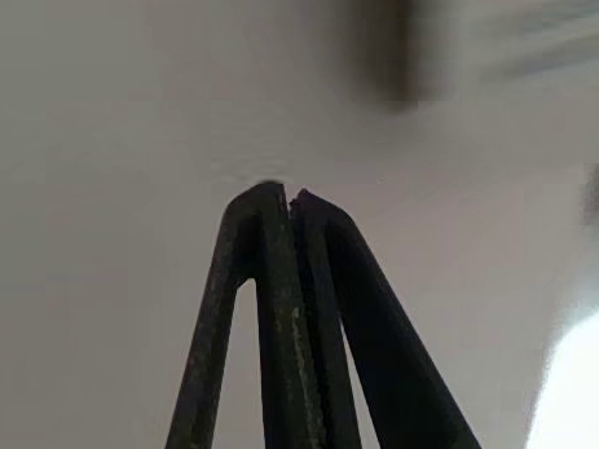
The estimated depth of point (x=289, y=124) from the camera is 9.2 in.
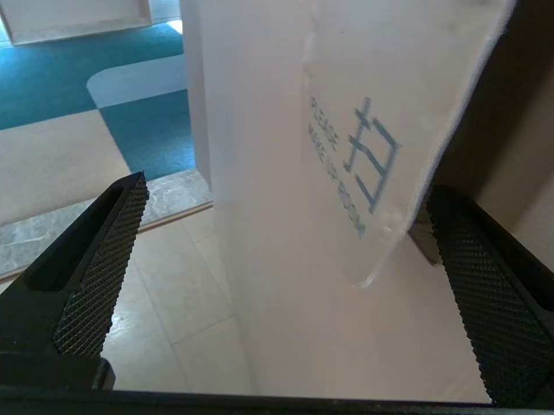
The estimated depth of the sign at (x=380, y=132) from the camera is 4.0 in.
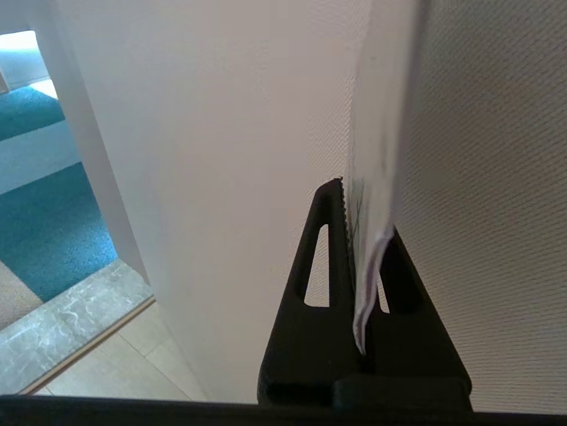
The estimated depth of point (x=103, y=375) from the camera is 39.2 in.
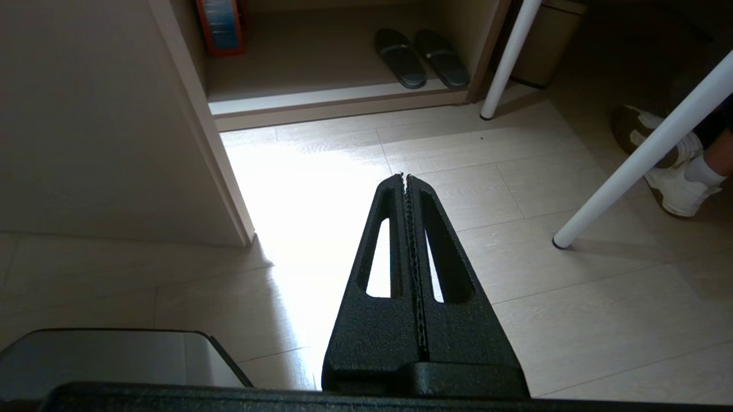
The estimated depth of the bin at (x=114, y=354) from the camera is 19.5 in.
